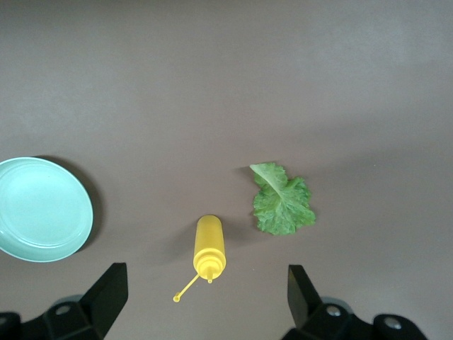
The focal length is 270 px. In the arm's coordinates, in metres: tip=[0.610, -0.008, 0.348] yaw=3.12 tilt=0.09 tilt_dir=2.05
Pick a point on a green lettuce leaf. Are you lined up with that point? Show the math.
Green lettuce leaf: at (280, 203)
Going straight down, the gripper lands at: (212, 166)
Gap right in the picture ~ 0.127 m
Gap up in the picture ~ -0.069 m
Picture right, in the arm's axes = (cos(yaw), sin(yaw)) = (cos(3.12), sin(3.12)) = (-1.000, 0.022)
Picture up, in the arm's axes = (-sin(yaw), cos(yaw)) = (-0.022, -1.000)
Move = gap right * picture right + gap up * picture up = 0.127 * (-1.000, 0.022) + (-0.069) * (-0.022, -1.000) = (-0.125, 0.072) m
Target = tip + move = (0.610, -0.008) + (-0.125, 0.072) = (0.485, 0.064) m
Distance to move = sqrt((-0.125)**2 + 0.072**2) = 0.144 m
Lined up (within 0.02 m)? 0.144 >= 0.02, so no
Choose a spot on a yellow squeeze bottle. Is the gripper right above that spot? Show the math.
Yellow squeeze bottle: at (209, 260)
Going straight down, the gripper lands at: (212, 166)
Gap right in the picture ~ -0.005 m
Gap up in the picture ~ -0.108 m
Picture right, in the arm's axes = (cos(yaw), sin(yaw)) = (cos(3.12), sin(3.12)) = (-1.000, 0.022)
Picture up, in the arm's axes = (-sin(yaw), cos(yaw)) = (-0.022, -1.000)
Move = gap right * picture right + gap up * picture up = -0.005 * (-1.000, 0.022) + (-0.108) * (-0.022, -1.000) = (0.007, 0.108) m
Target = tip + move = (0.610, -0.008) + (0.007, 0.108) = (0.617, 0.100) m
Distance to move = sqrt(0.007**2 + 0.108**2) = 0.108 m
Lined up (within 0.02 m)? 0.108 >= 0.02, so no
